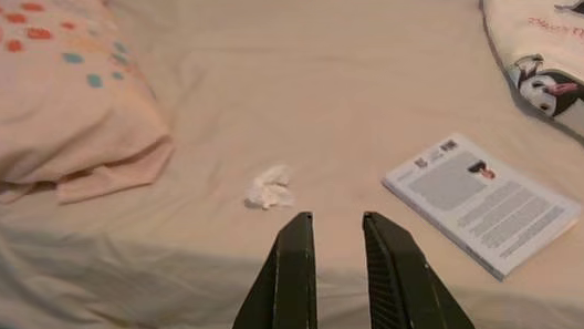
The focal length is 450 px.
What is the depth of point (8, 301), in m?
0.598
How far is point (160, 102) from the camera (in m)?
0.722
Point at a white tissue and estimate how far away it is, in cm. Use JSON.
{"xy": [269, 191], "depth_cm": 57.6}
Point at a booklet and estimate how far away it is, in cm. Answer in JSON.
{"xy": [488, 207], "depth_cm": 55.4}
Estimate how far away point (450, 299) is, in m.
0.078
